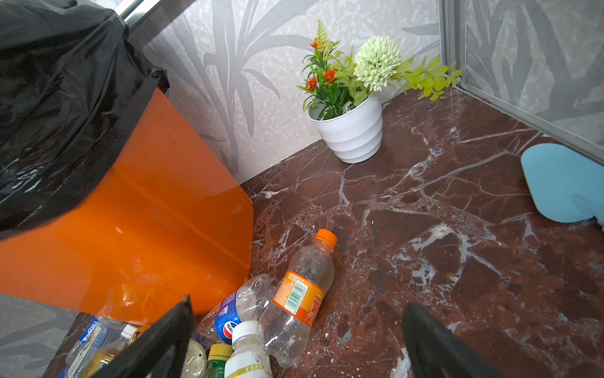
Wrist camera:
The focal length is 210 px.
To tow the black bag at pixel (x=78, y=84) further from the centre of the photo, which side of it should the rope be tied to, left or right?
Answer: Left.
If this photo were printed on thin paper and viewed from the back against a light, which side would the black bag at pixel (x=78, y=84) be on, right or left?
Answer: Right.
